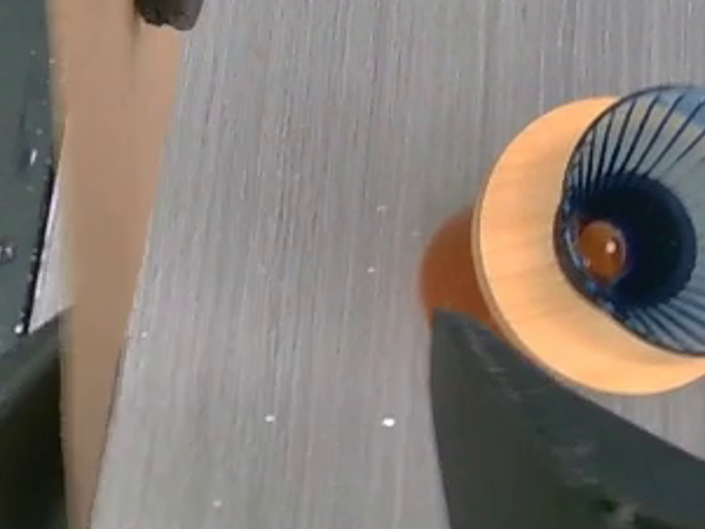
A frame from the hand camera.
More than 90 cm between the camera and the spot at pixel 633,286?
a. Yes
b. No
b. No
I'd like the distance from the camera to the spot at pixel 589,15.
a. 33.1 cm
b. 89.4 cm
c. 54.4 cm
c. 54.4 cm
What's the distance to the spot at pixel 272,375 from the camera position?
a. 48.0 cm
b. 94.5 cm
a. 48.0 cm
How far away does the spot at pixel 680,523 sit from the point where this was shot?
a. 10.4 cm
b. 4.1 cm
c. 6.6 cm
c. 6.6 cm
How far off is the spot at pixel 310,155 from whoever took this picture?
a. 29.6 cm
b. 10.3 cm
c. 17.5 cm
d. 50.0 cm
d. 50.0 cm
what depth is the spot at pixel 434,50 at
a. 52.3 cm
b. 101.4 cm
a. 52.3 cm
Say the depth of the spot at pixel 352,345.
a. 49.0 cm
b. 22.3 cm
c. 33.0 cm
d. 72.6 cm
a. 49.0 cm
In three-dimensional space, how far apart are the spot at pixel 680,523 and the spot at pixel 310,155?
a. 70.5 cm
b. 44.4 cm
b. 44.4 cm
